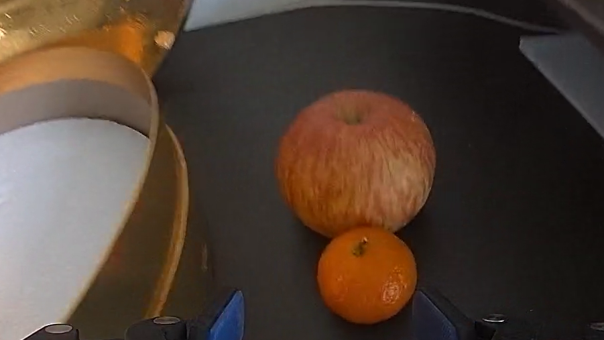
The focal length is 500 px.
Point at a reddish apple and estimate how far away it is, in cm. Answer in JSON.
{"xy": [355, 162], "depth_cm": 22.5}
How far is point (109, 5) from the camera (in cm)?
37.1
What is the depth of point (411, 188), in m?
0.232
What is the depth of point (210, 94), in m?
0.400
